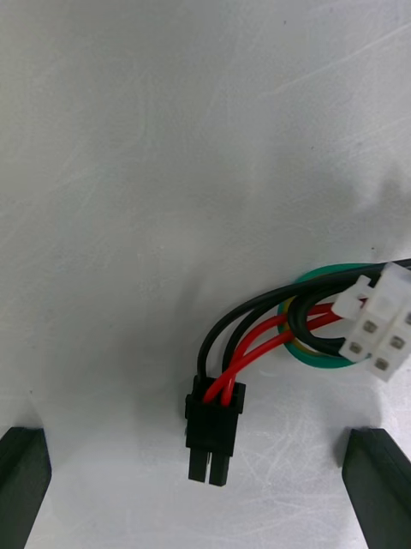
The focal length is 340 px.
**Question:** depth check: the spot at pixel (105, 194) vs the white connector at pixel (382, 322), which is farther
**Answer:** The spot at pixel (105, 194).

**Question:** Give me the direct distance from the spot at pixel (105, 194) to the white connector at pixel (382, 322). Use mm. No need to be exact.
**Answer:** 61 mm.

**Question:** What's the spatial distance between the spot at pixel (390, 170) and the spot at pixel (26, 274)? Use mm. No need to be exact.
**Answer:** 88 mm.

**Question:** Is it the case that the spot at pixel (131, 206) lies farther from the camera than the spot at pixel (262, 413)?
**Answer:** No.

